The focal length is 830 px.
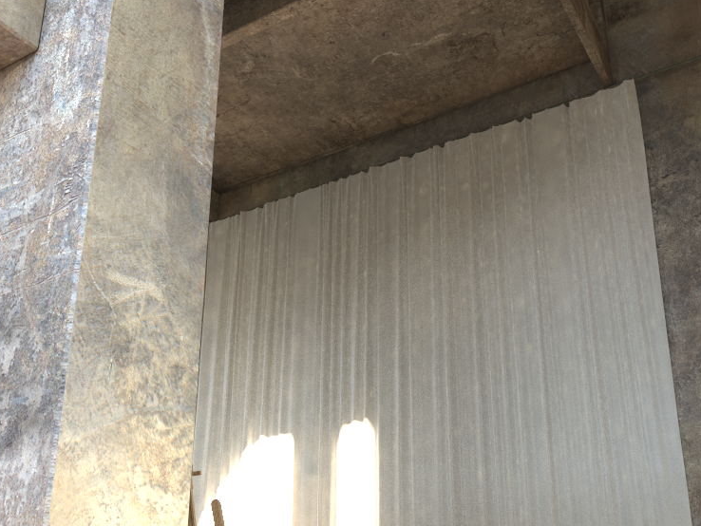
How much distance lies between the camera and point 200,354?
1441 centimetres

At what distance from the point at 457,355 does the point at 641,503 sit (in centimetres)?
330

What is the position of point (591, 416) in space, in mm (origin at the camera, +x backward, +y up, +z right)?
(-10239, -1910, 3018)

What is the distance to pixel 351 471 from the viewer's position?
38.7 feet

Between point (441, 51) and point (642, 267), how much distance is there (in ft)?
14.1

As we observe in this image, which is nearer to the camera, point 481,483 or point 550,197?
point 481,483

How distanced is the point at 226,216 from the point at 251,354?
10.2 feet

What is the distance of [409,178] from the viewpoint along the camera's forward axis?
13397mm

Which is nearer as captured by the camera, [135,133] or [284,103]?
[135,133]

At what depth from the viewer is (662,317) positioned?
10311mm

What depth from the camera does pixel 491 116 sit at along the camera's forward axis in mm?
13210

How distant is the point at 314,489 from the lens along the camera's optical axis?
39.6 feet

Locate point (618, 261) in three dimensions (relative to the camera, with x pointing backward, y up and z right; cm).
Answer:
(-1094, 1, 351)

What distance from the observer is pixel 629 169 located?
11.4m

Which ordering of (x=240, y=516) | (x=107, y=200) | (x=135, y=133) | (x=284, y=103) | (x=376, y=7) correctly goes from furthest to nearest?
(x=284, y=103) → (x=240, y=516) → (x=376, y=7) → (x=135, y=133) → (x=107, y=200)

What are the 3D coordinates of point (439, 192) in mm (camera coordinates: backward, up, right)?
(-12942, 1056, 1354)

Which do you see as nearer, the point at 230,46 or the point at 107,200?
the point at 107,200

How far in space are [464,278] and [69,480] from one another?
9881 mm

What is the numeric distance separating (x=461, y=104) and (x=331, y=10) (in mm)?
2788

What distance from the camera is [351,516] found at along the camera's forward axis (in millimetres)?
11503

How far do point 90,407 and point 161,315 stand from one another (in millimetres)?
509

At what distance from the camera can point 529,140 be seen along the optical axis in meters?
12.5

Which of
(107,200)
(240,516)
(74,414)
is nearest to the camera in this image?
(74,414)
